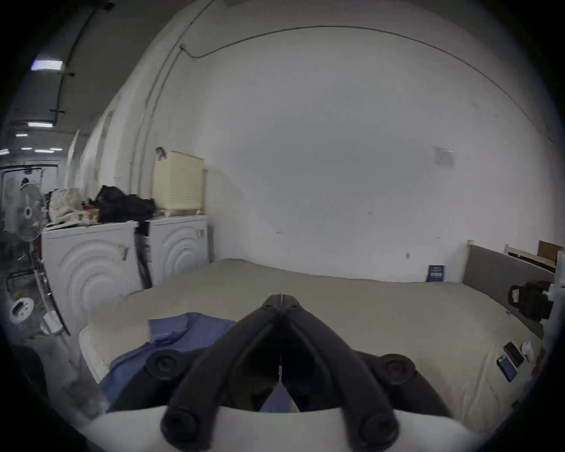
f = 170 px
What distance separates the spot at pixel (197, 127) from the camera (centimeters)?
137.6 centimeters
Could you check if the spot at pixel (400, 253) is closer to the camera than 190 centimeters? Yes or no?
Yes
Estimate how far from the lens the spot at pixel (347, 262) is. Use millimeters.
1113 millimeters
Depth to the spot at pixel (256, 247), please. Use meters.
1.309 meters
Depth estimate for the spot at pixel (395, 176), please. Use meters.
0.971 meters
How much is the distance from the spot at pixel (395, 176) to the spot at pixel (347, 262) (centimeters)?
70.5 centimeters
